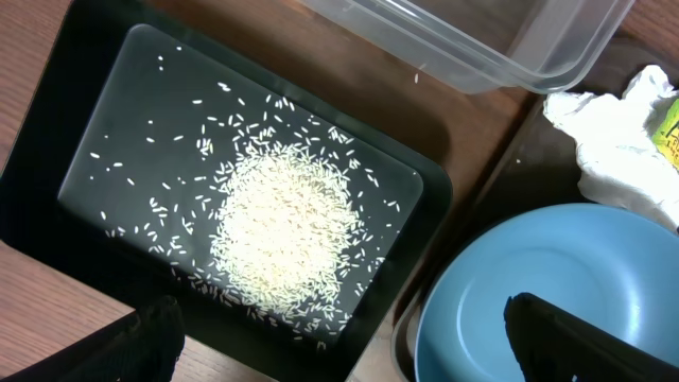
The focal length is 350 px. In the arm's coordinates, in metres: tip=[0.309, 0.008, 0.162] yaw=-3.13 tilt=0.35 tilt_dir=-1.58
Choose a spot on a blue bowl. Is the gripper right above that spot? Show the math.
Blue bowl: at (586, 255)
Where the gripper would land: (339, 211)
Offset right in the image ≈ 0.187 m
Offset up in the image ≈ -0.030 m
Image right, in the arm's axes = (cos(yaw), sin(yaw)) = (cos(-3.13), sin(-3.13)) = (-1.000, -0.012)
Image up, in the arm's axes = (-sin(yaw), cos(yaw)) = (0.012, -1.000)
Move = offset right × image right + offset up × image up = 0.187 × (-1.000, -0.012) + (-0.030) × (0.012, -1.000) = (-0.187, 0.028) m
New position = tip + move = (0.309, 0.008) + (-0.187, 0.028) = (0.122, 0.036) m
Distance to move = √((-0.187)² + 0.028²) = 0.189 m
Lined up (within 0.02 m)? 0.189 ≥ 0.02, so no
